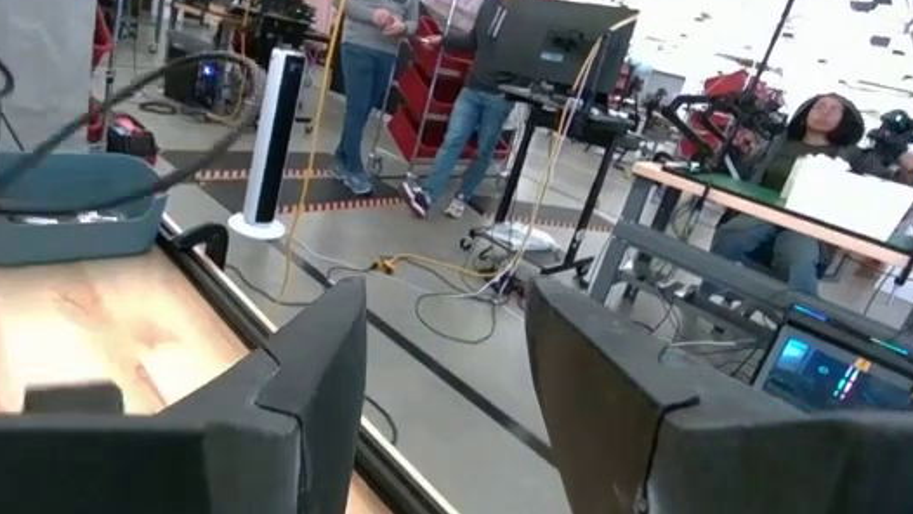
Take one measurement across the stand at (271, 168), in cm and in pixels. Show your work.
True size ≈ 95.4 cm
Edges: (253, 238), (301, 53)
Apparent size = √((301 - 253)² + (238 - 53)²) = 191 px
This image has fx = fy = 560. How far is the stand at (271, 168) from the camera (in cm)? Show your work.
Depth = focal length × true size / apparent size = 560 × 95.4 / 191 = 279.7 cm
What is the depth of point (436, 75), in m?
4.040
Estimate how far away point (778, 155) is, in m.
2.760
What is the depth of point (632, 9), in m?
2.731
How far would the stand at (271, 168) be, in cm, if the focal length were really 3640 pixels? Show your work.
Depth = focal length × true size / apparent size = 3640 × 95.4 / 191 = 1818.1 cm
